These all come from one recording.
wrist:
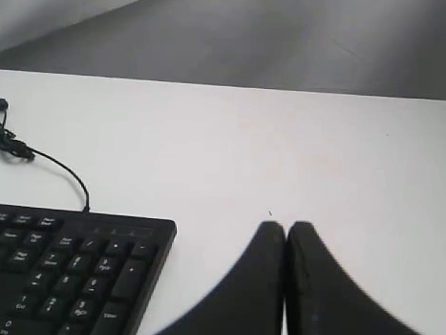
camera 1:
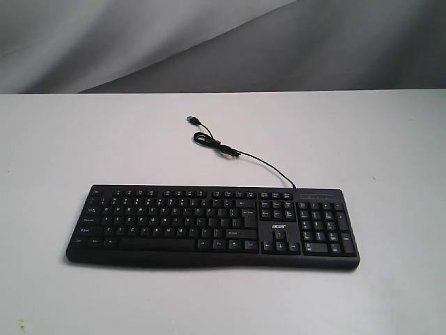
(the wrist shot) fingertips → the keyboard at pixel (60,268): 267 millimeters.
